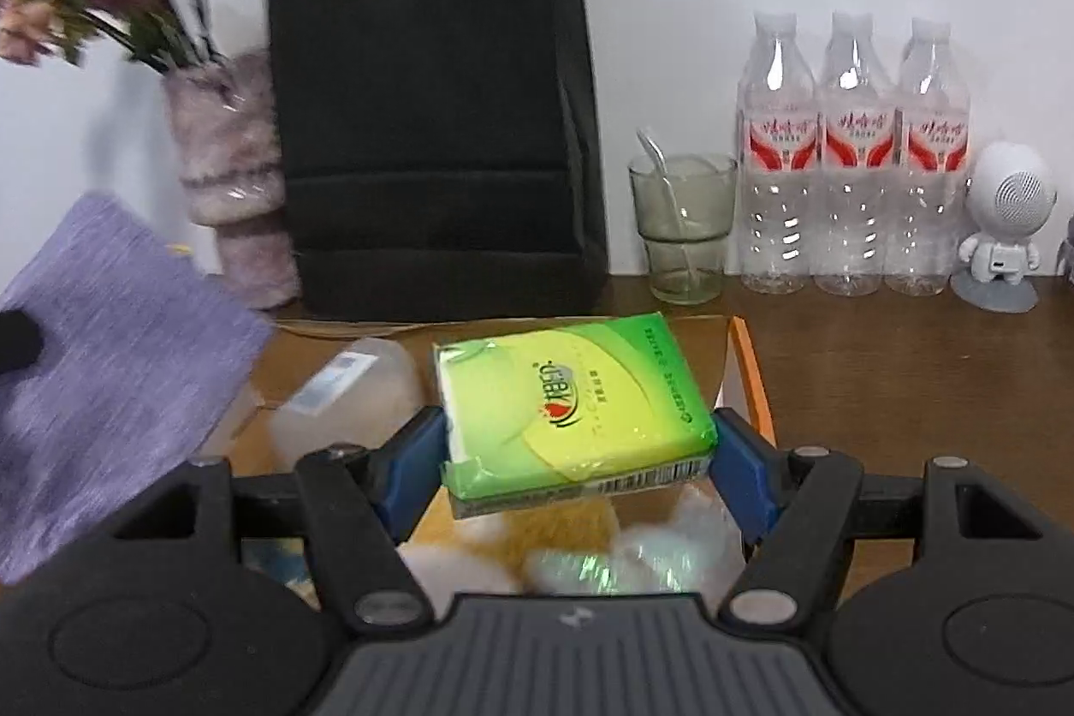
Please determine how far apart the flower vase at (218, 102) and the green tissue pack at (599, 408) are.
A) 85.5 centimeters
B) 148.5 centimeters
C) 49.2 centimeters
C
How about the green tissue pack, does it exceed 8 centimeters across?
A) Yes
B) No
B
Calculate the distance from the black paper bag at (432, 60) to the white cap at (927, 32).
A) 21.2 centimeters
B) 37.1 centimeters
B
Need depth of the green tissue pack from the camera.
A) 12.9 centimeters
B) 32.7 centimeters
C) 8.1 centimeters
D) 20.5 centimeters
A
